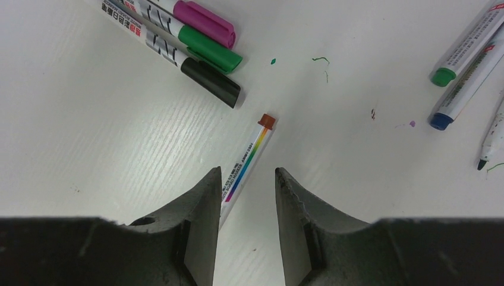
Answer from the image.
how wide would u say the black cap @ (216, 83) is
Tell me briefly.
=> 1.3 centimetres, roughly.
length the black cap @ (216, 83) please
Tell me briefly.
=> Around 4.0 centimetres long.
